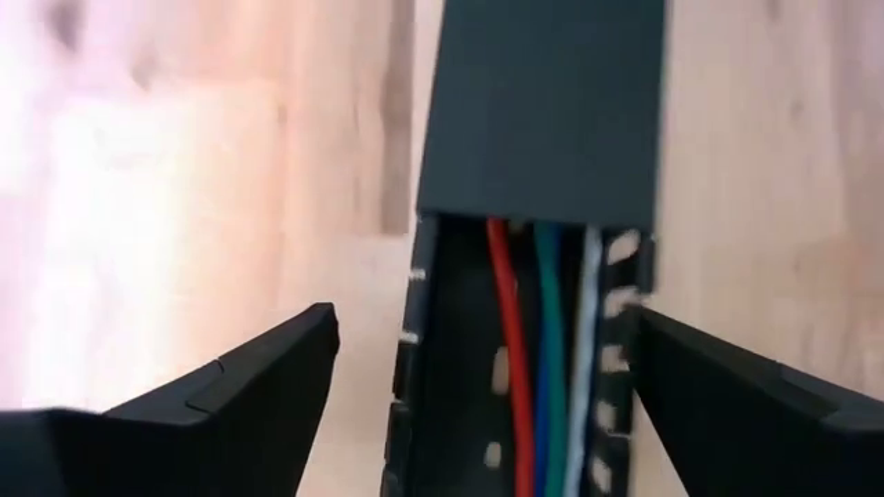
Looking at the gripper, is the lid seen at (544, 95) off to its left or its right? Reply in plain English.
To center on the lid seen at (544, 95), the arm must translate right.

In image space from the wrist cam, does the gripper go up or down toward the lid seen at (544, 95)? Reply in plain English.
In the wrist camera frame, the gripper points at the lid seen at (544, 95) by going up.

